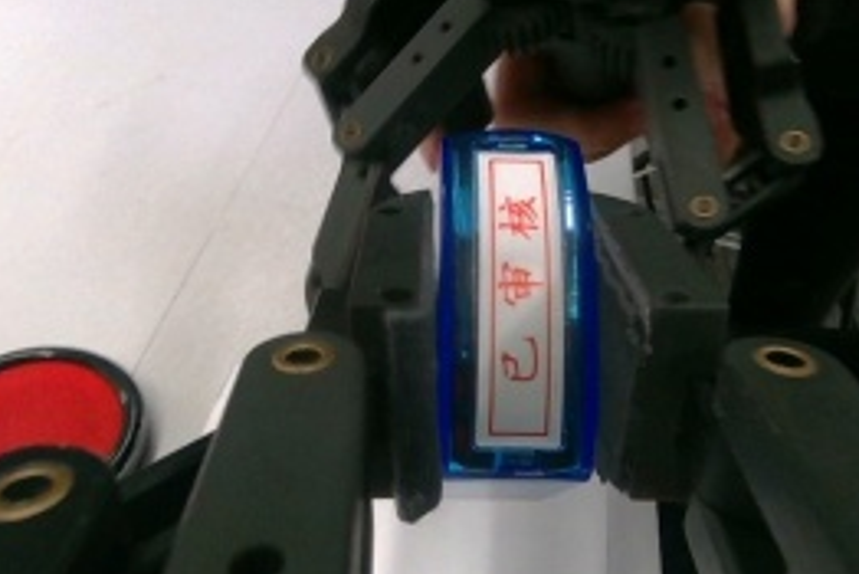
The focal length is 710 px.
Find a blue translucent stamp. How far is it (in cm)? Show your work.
Location: (516, 296)
Opposite edges: (519, 132), (519, 477)
Size in the image = 477 - 132 = 345 px
Physical size: about 4.4 cm
Distance = focal length * physical size / size in the image = 710 * 4.4 / 345 = 9.1 cm
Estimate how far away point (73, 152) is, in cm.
33.7
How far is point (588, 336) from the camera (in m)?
0.089
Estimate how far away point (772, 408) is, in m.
0.068
